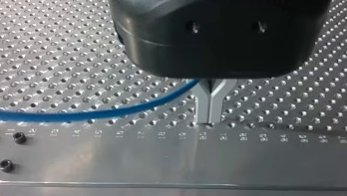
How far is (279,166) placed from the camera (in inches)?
10.62

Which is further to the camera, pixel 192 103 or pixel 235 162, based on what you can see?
pixel 192 103

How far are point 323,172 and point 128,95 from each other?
20.6cm

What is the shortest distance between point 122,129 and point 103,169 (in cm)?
4.6

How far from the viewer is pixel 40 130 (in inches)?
11.41

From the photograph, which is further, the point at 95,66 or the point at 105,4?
the point at 105,4

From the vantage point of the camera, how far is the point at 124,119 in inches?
12.00

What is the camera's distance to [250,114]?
0.317m

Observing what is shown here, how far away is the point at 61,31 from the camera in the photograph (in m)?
0.415

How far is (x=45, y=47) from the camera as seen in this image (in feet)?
1.276

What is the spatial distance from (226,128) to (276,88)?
9.4 centimetres

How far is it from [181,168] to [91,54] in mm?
197

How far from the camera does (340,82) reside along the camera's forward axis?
36.1cm

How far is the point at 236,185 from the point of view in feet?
0.834

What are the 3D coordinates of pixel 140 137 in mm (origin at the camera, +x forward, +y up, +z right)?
(288, -38, -31)

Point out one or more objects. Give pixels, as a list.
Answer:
- blue cable (80, 116)

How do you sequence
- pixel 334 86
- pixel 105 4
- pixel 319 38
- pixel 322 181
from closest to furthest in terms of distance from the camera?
pixel 322 181
pixel 334 86
pixel 319 38
pixel 105 4

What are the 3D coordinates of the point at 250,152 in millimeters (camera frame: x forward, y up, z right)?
(280, -51, 72)
